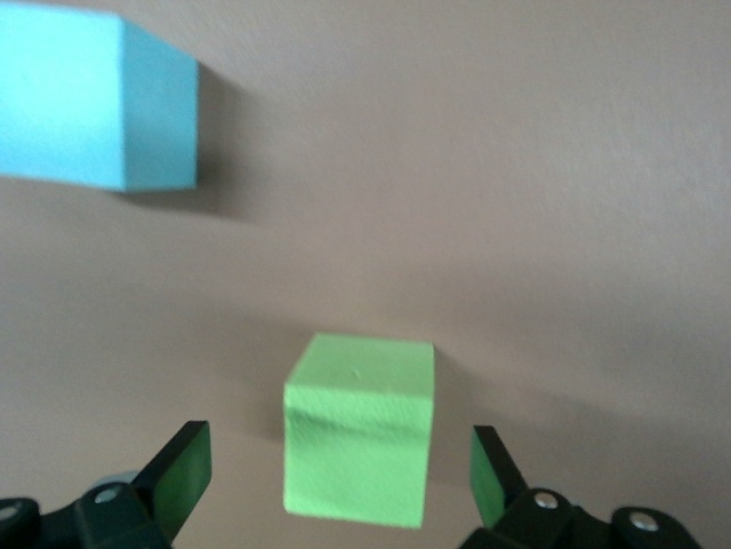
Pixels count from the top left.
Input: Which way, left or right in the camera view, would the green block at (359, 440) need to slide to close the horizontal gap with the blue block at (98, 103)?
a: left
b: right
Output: a: left
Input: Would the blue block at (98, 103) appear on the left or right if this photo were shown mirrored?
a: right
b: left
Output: a: right
